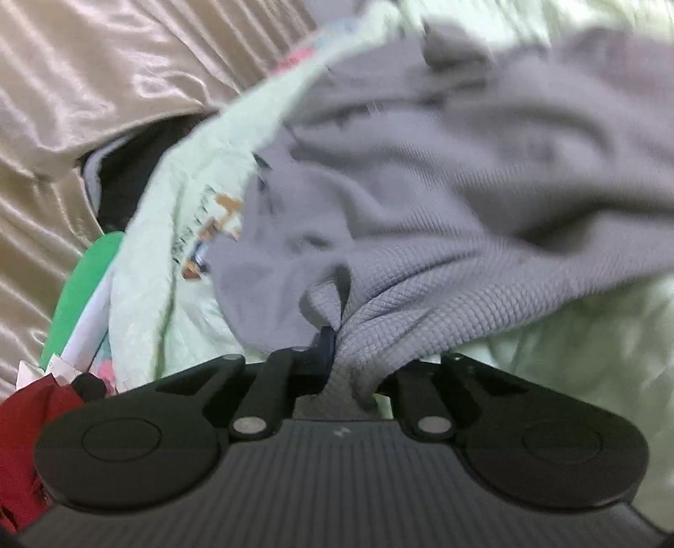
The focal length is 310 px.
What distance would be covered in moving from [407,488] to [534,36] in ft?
1.713

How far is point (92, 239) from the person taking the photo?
57.4 cm

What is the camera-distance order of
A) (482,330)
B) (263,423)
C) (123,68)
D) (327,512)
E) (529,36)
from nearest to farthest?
(327,512), (263,423), (482,330), (529,36), (123,68)

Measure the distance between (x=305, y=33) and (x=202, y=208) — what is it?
4.159ft

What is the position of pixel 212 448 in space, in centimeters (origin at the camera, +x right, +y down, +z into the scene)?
(-2.7, 3.8, 5.3)

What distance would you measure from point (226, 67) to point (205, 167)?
0.693m

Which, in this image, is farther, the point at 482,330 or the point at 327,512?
the point at 482,330

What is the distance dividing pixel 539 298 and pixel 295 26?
1.534 metres

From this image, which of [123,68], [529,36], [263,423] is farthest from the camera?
[123,68]

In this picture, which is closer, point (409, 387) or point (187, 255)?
point (409, 387)

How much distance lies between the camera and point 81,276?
40.1 cm

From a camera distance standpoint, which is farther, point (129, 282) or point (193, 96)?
point (193, 96)

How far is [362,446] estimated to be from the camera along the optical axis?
0.188ft

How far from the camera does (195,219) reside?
1.332ft

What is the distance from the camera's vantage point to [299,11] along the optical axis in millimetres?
1105

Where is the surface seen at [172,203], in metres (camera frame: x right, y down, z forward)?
(-0.260, -0.096, 0.427)

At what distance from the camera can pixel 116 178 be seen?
0.541m

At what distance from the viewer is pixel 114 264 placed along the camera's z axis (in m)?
0.385

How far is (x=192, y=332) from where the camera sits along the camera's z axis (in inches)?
11.84

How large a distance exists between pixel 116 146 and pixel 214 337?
563 mm

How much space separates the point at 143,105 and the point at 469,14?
68.7cm

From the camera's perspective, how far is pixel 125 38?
19.11 inches

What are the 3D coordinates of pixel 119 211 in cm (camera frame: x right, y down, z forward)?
(-48.4, -11.7, 55.0)
